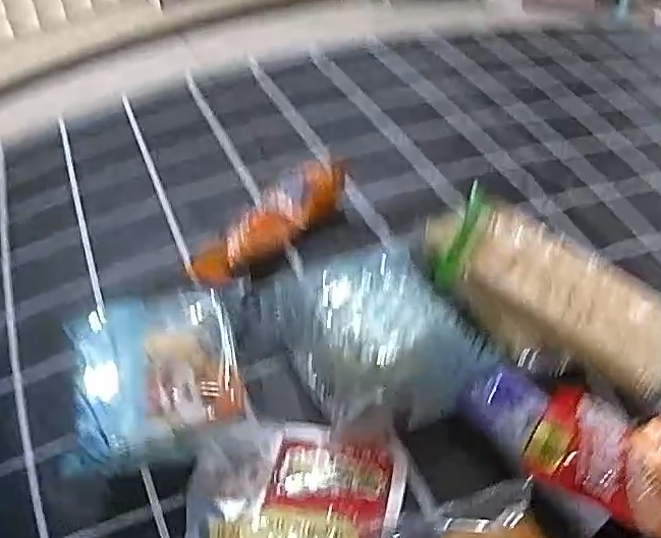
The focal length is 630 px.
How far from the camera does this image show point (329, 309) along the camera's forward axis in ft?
0.67

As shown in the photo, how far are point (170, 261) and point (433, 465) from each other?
14.7 cm

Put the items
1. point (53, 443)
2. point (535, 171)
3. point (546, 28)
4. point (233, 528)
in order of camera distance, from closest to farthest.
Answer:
point (233, 528), point (53, 443), point (535, 171), point (546, 28)

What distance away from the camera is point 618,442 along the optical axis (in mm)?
188

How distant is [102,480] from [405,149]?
0.737 feet

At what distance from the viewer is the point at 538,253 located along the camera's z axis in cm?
23.2

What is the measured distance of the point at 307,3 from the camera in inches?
60.48

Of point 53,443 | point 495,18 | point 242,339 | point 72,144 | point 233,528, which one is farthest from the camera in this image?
point 495,18

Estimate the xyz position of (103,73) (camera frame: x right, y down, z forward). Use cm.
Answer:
(-50.0, -47.3, 132.4)

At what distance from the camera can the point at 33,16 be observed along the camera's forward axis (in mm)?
1244

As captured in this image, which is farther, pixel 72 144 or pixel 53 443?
pixel 72 144

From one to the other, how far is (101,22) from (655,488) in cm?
148.1

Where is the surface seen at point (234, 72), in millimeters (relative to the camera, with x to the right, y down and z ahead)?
(-61, -134, 402)

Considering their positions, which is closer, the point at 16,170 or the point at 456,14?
the point at 16,170

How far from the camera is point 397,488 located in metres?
0.19

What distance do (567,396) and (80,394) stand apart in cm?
16.6

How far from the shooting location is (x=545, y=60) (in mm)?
416

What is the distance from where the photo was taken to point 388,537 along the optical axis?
181 millimetres

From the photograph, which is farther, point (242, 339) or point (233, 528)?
point (242, 339)

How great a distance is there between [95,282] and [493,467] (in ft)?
0.61

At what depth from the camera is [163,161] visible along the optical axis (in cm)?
33.2

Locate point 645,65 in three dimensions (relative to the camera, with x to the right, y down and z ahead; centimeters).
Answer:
(24.0, -17.4, 42.9)

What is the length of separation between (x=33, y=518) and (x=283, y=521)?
3.61 inches
